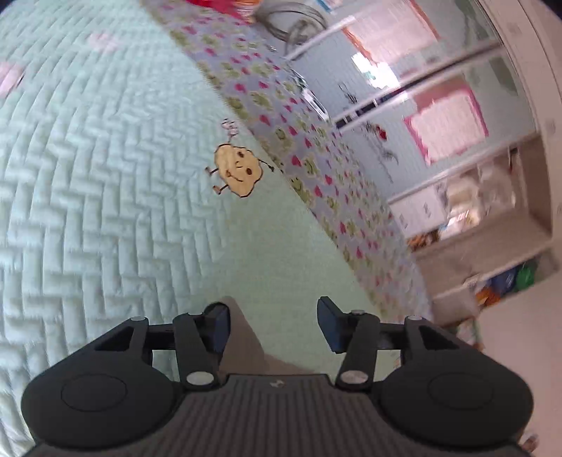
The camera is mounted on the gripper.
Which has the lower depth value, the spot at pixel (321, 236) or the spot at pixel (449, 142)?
the spot at pixel (321, 236)
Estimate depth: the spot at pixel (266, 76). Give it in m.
0.60m
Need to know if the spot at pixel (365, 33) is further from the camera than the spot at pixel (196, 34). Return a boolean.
true
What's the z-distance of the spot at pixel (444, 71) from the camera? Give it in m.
1.28m
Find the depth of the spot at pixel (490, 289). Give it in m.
2.00m
